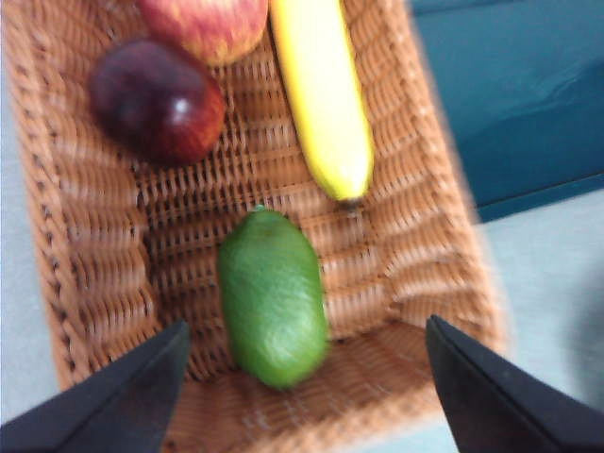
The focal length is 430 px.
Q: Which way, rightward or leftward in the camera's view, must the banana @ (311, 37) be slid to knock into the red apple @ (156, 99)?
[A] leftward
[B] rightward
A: [A] leftward
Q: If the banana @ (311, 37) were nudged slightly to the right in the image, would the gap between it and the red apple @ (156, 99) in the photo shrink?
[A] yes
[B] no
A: [B] no
